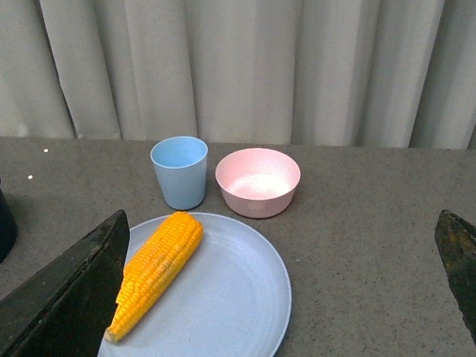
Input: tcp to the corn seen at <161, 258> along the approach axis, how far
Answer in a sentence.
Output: Along where the gripper points, the separation between its tips and the corn seen at <161, 258> is 0.197 meters.
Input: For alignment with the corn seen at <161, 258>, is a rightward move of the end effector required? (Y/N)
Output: N
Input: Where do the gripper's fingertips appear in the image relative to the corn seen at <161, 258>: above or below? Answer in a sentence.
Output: In the image, the gripper's fingertips are above the corn seen at <161, 258>.
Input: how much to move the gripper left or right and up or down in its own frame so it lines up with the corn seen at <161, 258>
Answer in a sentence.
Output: The gripper should go 0.095 meters to the left and 0.236 meters down.
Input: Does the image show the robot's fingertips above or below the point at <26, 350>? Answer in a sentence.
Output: The robot's fingertips appear above the point at <26, 350> in the image.
